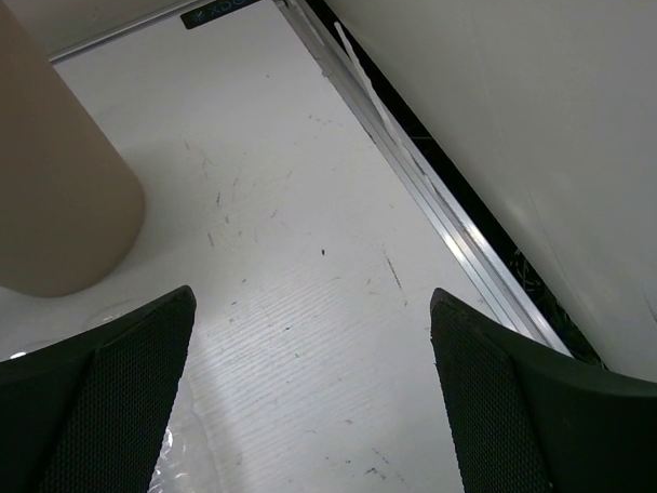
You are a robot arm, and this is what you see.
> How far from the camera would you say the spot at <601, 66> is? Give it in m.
Around 0.232 meters.
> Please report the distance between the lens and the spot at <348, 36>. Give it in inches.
Around 22.2 inches.
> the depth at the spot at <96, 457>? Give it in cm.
Around 8.7 centimeters.
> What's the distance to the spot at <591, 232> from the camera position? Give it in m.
Around 0.294 meters.
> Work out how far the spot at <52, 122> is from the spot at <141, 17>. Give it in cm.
Around 35.9 centimeters.
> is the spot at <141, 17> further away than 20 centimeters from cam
Yes.
